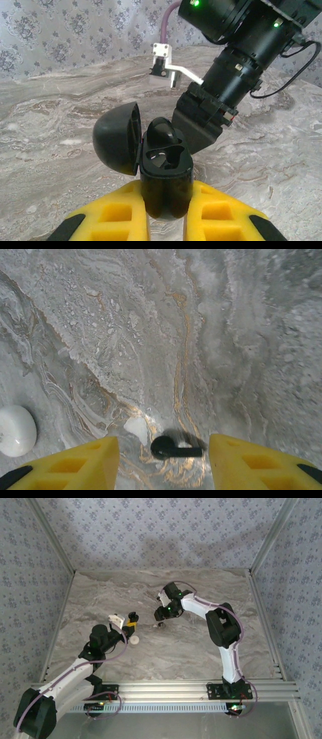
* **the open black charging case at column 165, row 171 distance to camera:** 6.7 cm
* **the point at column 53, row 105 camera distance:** 39.4 cm
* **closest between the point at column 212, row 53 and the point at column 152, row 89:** the point at column 152, row 89
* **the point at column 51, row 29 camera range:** 46.0 cm
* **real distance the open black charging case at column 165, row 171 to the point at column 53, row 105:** 39.8 cm
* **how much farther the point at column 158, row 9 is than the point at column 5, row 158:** 31.7 cm
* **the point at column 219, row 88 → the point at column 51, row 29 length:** 44.0 cm
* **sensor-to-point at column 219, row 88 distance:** 23.3 cm
